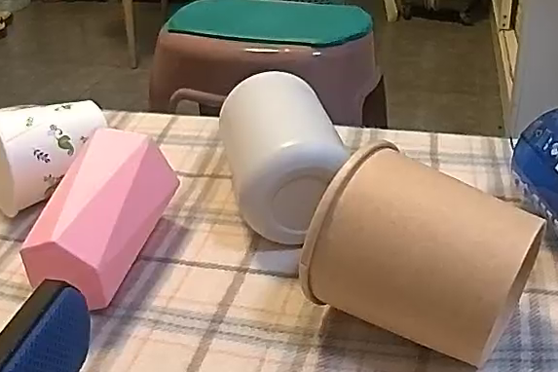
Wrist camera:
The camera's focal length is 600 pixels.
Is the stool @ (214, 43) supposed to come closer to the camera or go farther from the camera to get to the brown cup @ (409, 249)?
closer
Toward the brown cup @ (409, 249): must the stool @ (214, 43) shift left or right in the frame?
right
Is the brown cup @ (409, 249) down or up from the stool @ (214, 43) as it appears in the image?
down
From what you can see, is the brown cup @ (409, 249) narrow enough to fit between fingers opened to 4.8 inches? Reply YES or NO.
YES.
